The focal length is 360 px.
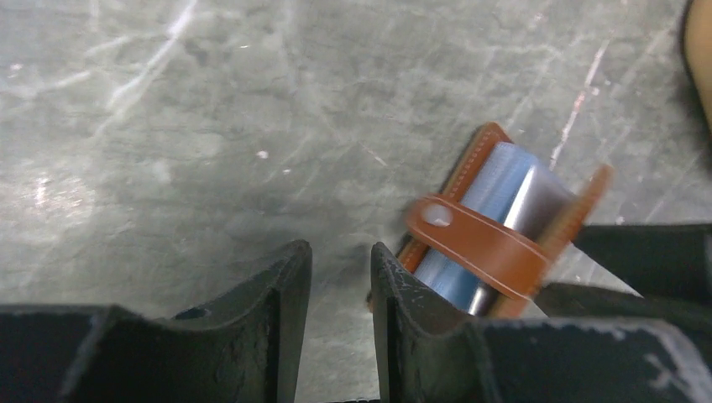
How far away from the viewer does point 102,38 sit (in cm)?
10.4

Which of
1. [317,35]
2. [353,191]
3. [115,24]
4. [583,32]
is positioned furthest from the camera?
[583,32]

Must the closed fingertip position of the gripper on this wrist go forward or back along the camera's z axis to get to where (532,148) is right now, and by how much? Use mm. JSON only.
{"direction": "forward", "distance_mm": 36}

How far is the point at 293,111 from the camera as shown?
0.133 metres

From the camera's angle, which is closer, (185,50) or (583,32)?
(185,50)

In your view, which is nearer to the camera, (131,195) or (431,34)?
(131,195)

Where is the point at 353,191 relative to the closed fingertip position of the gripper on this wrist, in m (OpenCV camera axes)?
(0.006, -0.022, 0.004)

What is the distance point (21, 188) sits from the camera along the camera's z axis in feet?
0.356

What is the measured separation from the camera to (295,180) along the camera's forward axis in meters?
0.141

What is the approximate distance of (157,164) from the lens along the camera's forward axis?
12.1cm

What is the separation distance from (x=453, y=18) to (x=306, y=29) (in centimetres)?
6.2

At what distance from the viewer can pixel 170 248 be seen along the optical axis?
0.431 feet

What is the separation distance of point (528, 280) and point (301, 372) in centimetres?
11.2

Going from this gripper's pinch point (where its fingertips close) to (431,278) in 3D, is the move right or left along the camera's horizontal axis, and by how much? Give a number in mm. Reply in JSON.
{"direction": "right", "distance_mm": 41}

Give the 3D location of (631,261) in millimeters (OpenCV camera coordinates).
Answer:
(145, 30, 188)

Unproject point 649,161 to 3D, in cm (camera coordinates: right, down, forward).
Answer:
(18.8, -2.7, 22.8)

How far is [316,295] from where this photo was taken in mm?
163

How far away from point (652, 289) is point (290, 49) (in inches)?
8.26

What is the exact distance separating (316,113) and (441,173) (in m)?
0.065

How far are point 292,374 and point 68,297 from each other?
8.3 centimetres

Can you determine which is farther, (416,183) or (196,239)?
(416,183)

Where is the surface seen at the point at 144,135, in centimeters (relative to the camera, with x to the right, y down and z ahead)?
(-6.8, -2.2, 11.7)

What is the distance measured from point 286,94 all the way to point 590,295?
5.45 inches

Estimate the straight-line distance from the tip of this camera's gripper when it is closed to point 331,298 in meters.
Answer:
0.032

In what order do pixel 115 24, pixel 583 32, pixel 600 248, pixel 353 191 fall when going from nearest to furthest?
pixel 115 24, pixel 353 191, pixel 583 32, pixel 600 248

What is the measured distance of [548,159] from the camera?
0.631 ft

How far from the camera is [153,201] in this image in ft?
0.407
